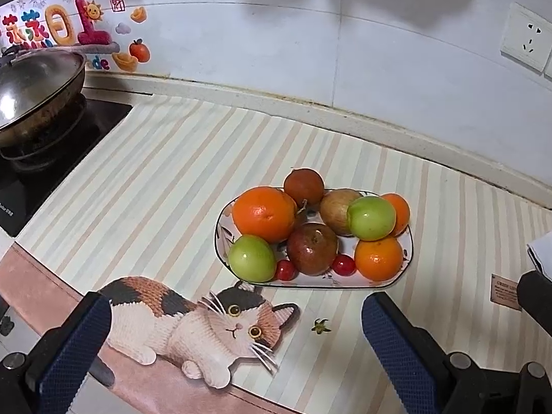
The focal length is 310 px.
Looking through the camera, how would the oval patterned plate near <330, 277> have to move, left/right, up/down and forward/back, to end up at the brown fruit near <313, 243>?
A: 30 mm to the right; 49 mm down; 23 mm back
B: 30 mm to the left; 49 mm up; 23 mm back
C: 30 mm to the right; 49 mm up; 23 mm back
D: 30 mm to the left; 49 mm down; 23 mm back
B: 30 mm to the left; 49 mm up; 23 mm back
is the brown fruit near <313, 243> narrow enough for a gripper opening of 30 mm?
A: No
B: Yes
A: No
